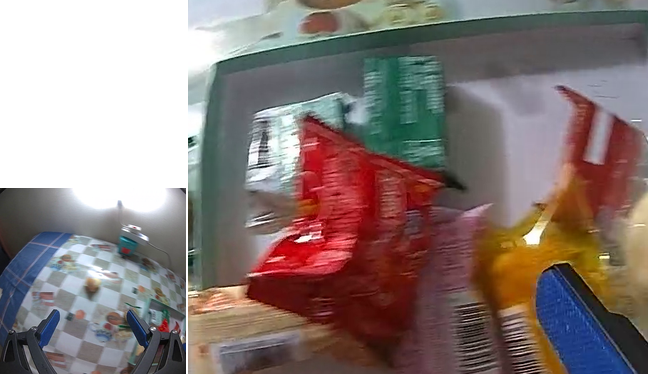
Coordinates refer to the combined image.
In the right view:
1. Compute the depth of the pink packet at 456,325 in camera coordinates. No need to be exact.
Approx. 0.18 metres
2. Compute the depth of the yellow packet at 528,275 in camera coordinates. No need to be exact.
Approx. 0.18 metres
3. Compute the depth of the spot at pixel 599,182 in camera coordinates. No need to be exact.
Approx. 0.21 metres
4. Compute the depth of the red packet at 350,232 in camera coordinates. No need to be exact.
Approx. 0.16 metres
5. Compute the depth of the green packet at 407,108 in camera coordinates. No need to be exact.
Approx. 0.23 metres
6. Compute the depth of the spot at pixel 394,169 in camera coordinates. No need to be exact.
Approx. 0.20 metres
